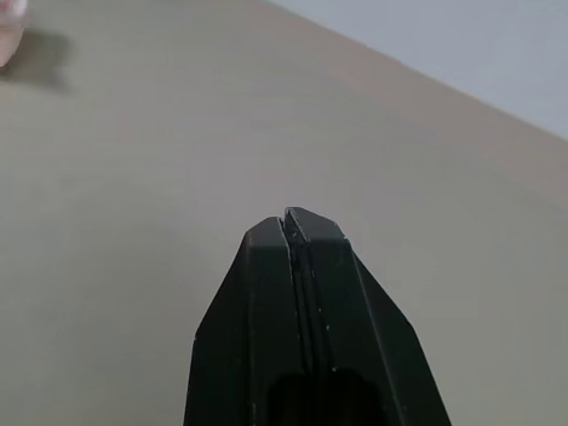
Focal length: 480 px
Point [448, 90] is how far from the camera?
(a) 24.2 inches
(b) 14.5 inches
(a)
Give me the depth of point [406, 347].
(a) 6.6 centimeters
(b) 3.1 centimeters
(a)
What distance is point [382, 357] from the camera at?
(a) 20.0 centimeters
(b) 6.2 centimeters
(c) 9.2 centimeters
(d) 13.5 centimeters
(b)
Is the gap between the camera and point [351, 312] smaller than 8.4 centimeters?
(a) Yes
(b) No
(a)
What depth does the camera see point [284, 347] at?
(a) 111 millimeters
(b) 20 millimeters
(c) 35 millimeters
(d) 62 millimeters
(d)
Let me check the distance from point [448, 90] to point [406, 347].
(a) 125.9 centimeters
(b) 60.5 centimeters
(b)
